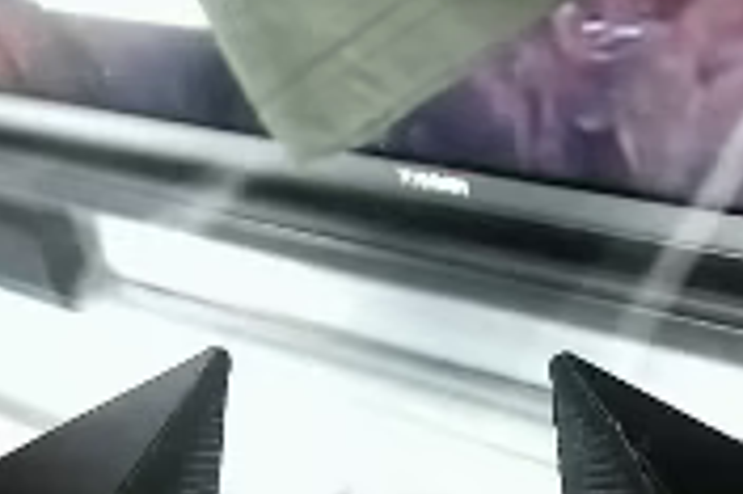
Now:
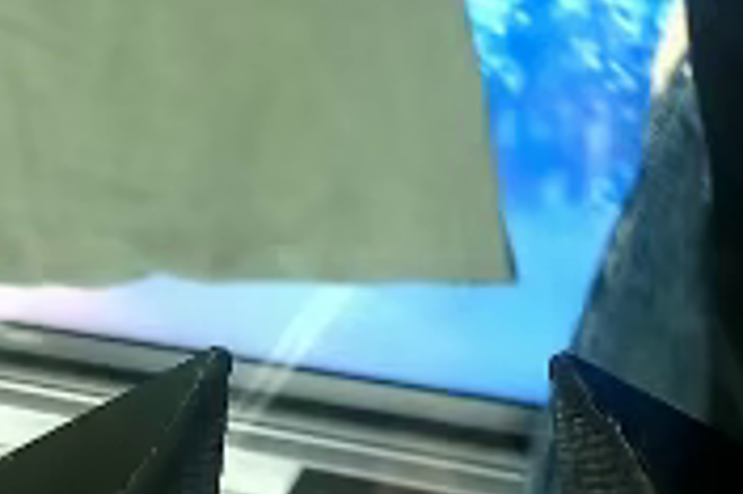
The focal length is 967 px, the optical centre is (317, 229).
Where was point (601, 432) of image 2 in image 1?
on the gripper
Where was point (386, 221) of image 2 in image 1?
out of view
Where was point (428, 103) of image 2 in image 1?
out of view
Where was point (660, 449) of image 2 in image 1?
on the gripper
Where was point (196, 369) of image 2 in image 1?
on the gripper
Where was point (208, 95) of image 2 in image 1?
out of view
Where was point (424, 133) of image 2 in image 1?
out of view
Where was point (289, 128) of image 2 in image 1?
out of view
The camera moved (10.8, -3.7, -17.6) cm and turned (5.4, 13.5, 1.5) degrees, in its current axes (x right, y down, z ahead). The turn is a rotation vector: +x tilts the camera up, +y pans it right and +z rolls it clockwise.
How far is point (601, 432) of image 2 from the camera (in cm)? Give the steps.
Same point in image 1: it moves with the camera, so can't triangulate
Estimated depth ≈ 14.3 cm
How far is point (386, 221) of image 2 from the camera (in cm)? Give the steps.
Same point in image 1: out of view, so can't triangulate
Estimated depth ≈ 32.6 cm
